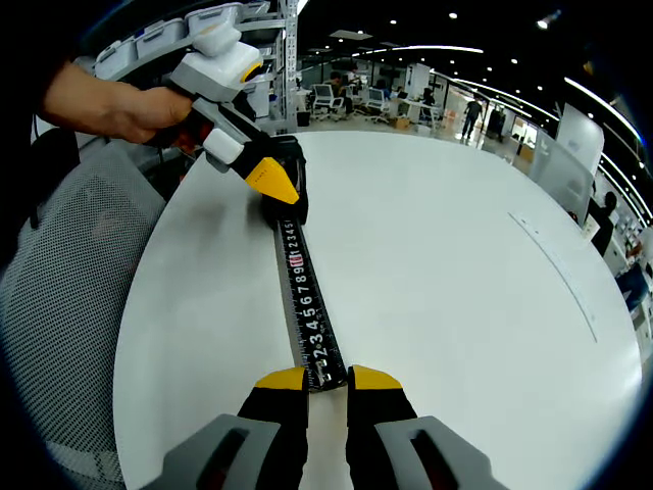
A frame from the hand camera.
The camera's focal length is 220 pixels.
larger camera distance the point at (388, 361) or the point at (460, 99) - the point at (460, 99)
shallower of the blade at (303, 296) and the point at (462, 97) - the blade at (303, 296)
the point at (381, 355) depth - 135 mm
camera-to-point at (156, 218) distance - 253 mm
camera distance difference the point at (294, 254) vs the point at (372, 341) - 34 mm
